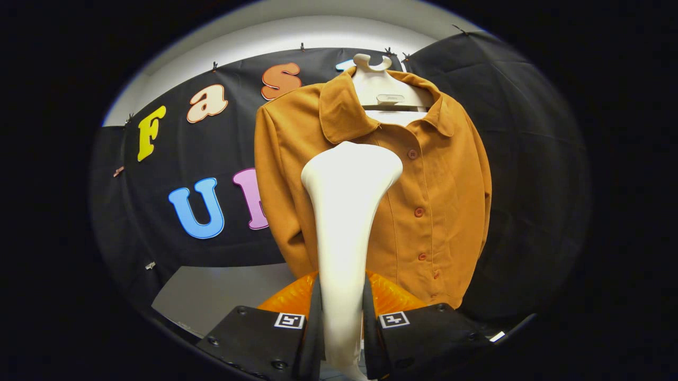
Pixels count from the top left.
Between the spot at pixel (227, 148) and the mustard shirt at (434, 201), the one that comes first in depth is the mustard shirt at (434, 201).
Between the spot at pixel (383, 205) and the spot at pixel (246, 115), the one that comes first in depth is the spot at pixel (383, 205).
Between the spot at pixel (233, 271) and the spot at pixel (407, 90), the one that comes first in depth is the spot at pixel (407, 90).
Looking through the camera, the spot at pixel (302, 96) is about 8.3 in away.
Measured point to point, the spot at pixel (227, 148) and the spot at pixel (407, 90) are 28.9 in apart.
